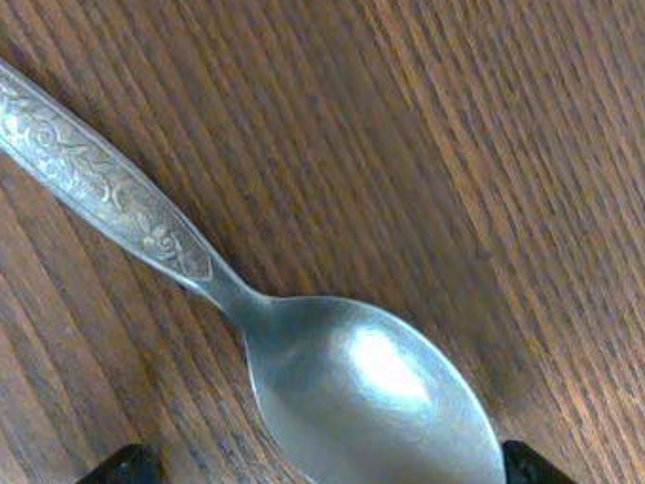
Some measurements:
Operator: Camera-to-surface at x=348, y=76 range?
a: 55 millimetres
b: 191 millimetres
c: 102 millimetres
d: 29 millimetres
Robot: c: 102 millimetres
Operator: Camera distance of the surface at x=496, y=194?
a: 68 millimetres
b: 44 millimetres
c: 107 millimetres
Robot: c: 107 millimetres
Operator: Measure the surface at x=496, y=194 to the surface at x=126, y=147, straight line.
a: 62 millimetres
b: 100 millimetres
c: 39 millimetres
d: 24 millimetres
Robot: a: 62 millimetres
